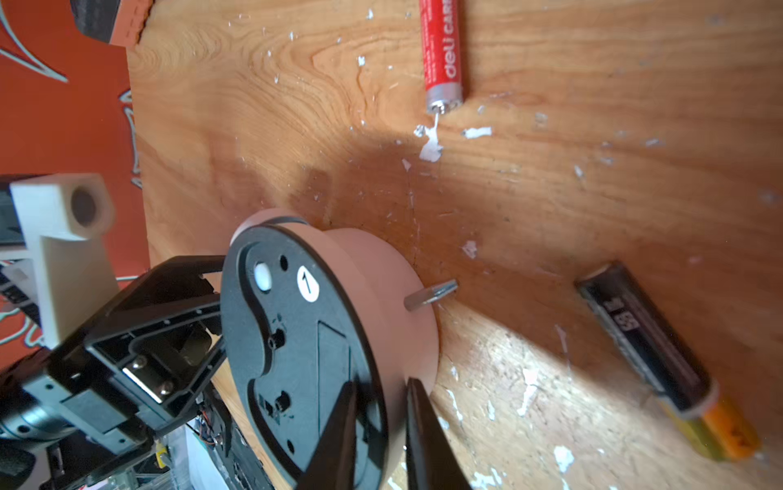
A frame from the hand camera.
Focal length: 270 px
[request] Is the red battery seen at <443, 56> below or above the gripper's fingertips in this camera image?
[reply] above
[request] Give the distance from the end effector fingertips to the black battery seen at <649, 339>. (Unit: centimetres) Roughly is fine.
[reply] 8
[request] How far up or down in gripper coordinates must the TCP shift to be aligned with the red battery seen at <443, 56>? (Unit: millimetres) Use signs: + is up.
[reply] 99
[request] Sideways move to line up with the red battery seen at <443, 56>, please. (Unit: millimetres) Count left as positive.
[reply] -21
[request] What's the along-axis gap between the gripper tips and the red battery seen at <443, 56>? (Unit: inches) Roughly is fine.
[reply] 2
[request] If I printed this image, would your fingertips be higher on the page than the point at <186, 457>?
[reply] yes
